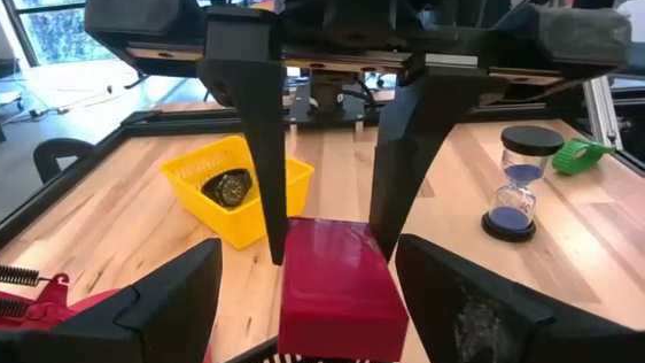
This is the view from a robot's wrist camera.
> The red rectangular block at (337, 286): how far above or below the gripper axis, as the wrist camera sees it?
0.9 cm down
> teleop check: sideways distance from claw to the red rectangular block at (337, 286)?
0.7 cm right
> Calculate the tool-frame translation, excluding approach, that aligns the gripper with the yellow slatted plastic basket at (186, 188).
11.2 cm left, 8.5 cm down
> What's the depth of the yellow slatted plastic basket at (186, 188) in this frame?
Approx. 40.2 cm
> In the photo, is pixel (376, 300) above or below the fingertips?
Below
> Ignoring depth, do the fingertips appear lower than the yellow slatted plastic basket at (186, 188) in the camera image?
Yes
